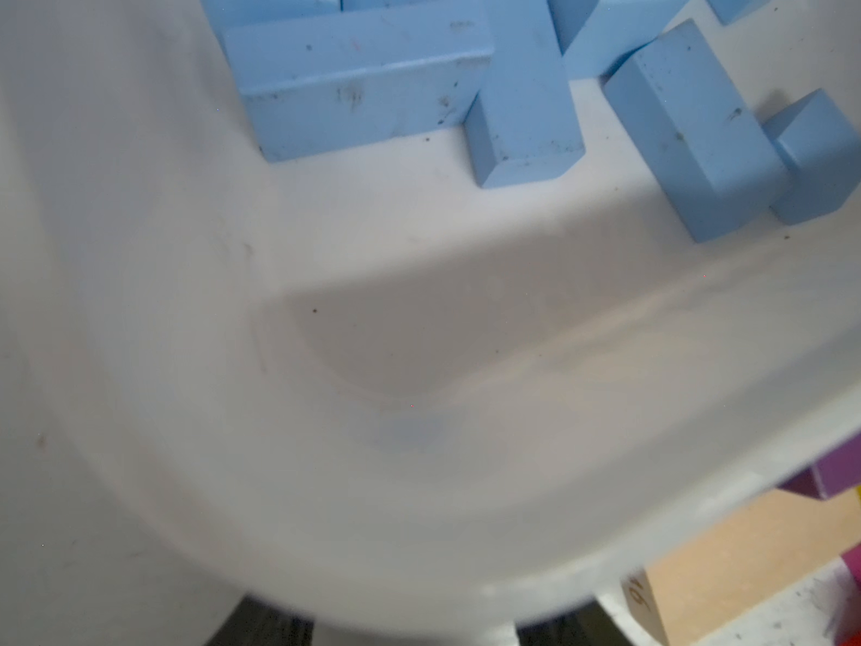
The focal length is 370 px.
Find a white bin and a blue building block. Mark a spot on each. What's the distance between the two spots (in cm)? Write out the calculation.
White bin: at (423, 393), depth ≈ 10.4 cm
Blue building block: at (710, 155), depth ≈ 11.4 cm
Gap in the image plane ≈ 11.2 cm
Depth gap = 11.4 − 10.4 = 1.0 cm
Total distance = √(gap in the image plane² + depth gap²) = √(11.2² + 1.0²) = 11.2 cm
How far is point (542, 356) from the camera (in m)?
0.110
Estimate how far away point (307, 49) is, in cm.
8.1
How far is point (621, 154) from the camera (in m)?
0.125
